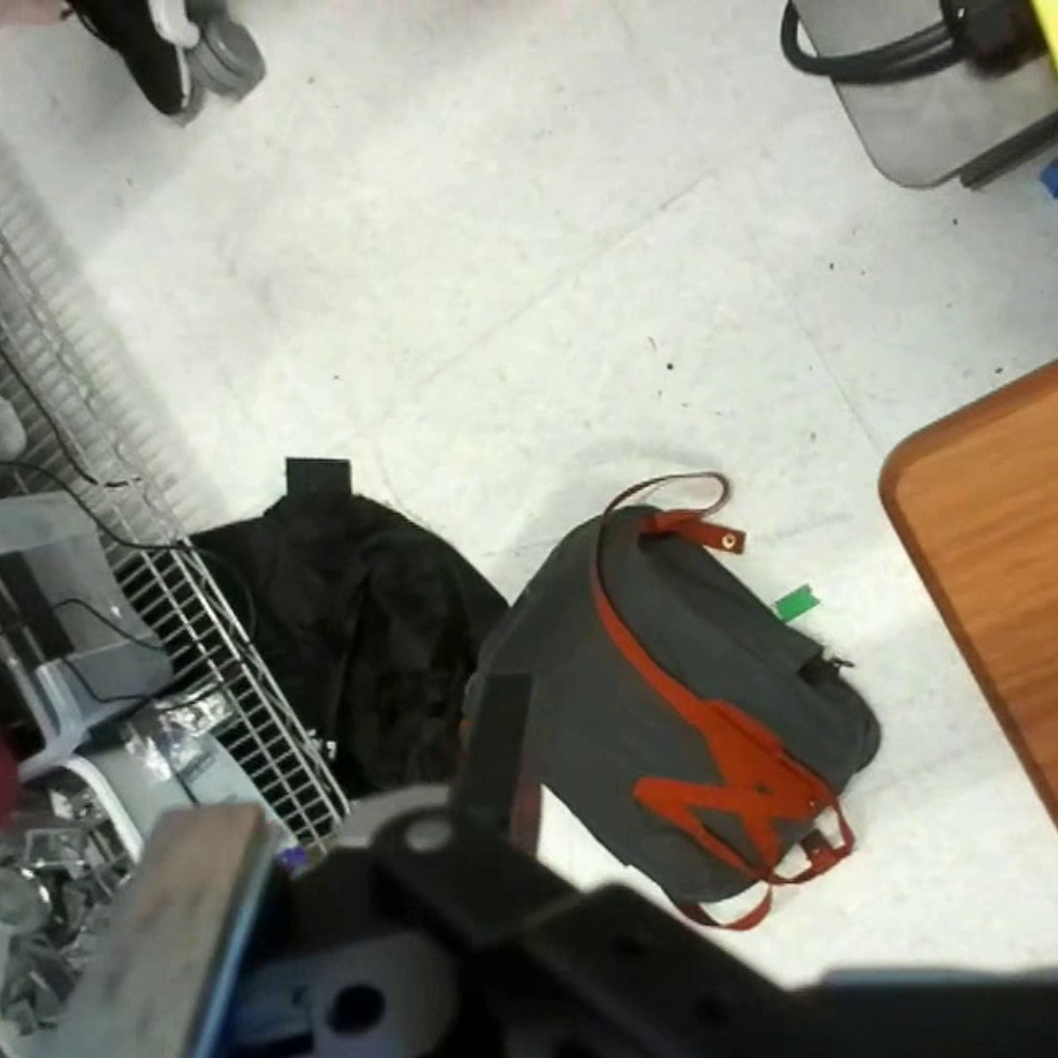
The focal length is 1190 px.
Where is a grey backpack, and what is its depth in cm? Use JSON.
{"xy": [654, 698], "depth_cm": 114.8}
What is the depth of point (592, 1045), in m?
0.09
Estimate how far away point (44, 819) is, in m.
1.22
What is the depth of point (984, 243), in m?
1.05
